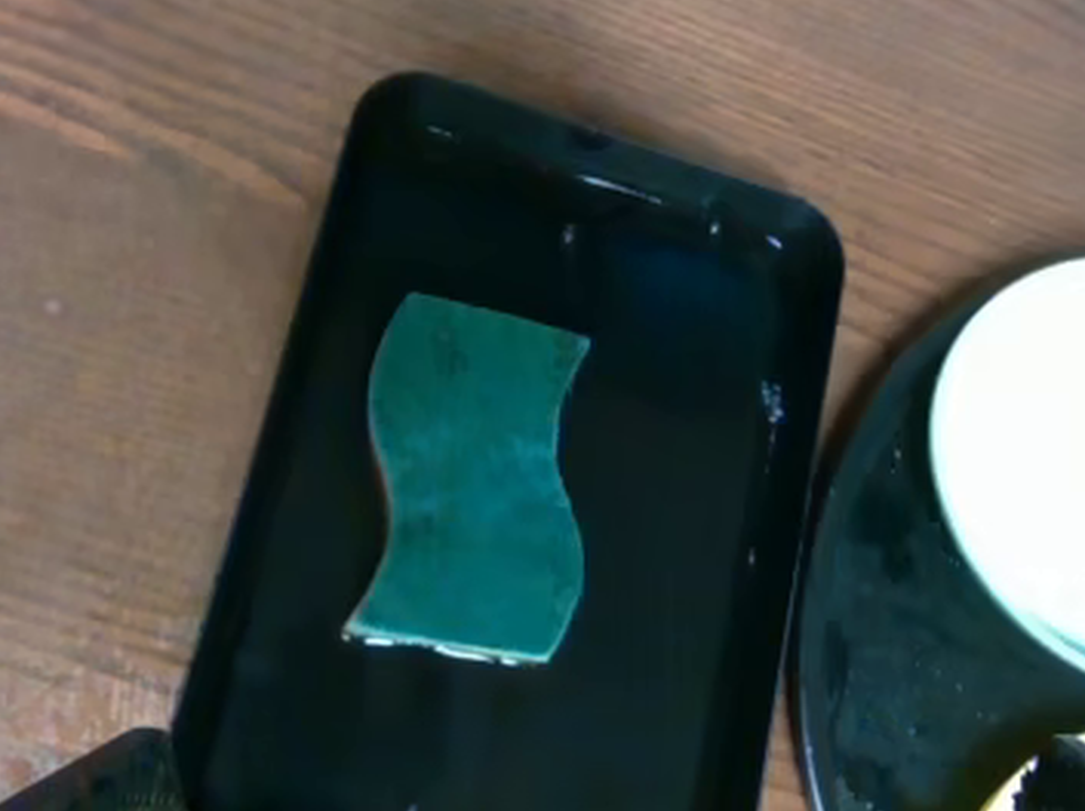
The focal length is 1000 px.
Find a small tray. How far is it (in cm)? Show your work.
Location: (524, 800)
Endpoints: (254, 470), (797, 561)
Size in pixels = sqrt((797 - 254)**2 + (561 - 470)**2) = 551 px
Real size ~ 19.9 cm
Distance = focal length * real size / size in pixels = 1000 * 19.9 / 551 = 36.1 cm
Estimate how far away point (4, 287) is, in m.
0.34
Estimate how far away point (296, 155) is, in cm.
37.3
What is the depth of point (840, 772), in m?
0.38
